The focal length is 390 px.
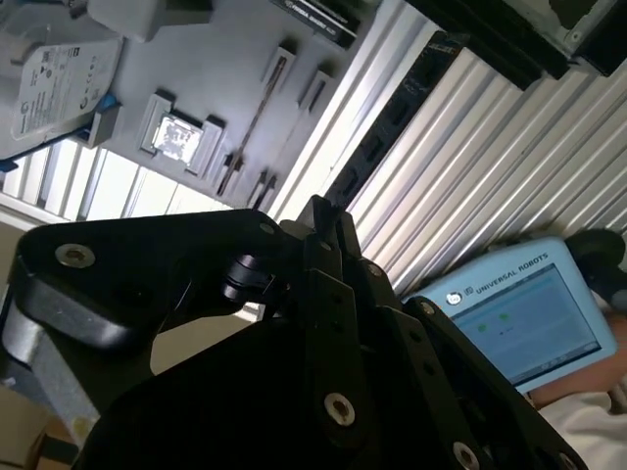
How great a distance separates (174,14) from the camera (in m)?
0.215

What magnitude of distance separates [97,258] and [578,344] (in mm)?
540

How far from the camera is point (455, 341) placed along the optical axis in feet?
0.336

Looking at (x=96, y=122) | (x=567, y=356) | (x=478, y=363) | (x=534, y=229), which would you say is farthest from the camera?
(x=567, y=356)

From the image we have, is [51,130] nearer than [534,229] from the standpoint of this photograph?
Yes

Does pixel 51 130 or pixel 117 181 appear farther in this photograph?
pixel 117 181

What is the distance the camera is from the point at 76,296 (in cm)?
6.4

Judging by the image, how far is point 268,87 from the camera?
12.90 inches

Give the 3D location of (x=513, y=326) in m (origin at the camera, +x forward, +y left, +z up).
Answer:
(0.444, -0.232, -0.107)

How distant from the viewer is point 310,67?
322mm

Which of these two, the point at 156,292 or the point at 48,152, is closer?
the point at 156,292

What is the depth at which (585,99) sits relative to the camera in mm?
350

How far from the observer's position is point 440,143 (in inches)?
14.49

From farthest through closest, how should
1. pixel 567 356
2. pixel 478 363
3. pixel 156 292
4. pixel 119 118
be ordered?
pixel 567 356
pixel 119 118
pixel 478 363
pixel 156 292

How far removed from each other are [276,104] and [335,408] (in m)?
0.310

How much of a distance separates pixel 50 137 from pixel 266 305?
254mm

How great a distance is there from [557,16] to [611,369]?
23.90 inches

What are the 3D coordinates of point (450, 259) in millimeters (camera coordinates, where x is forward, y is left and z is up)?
(434, -154, -29)

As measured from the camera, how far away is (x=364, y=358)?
0.089m

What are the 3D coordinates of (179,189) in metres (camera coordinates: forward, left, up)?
(0.386, 0.133, 0.045)

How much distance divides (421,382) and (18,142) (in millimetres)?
275

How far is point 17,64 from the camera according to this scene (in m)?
0.204

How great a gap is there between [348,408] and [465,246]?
39.7cm
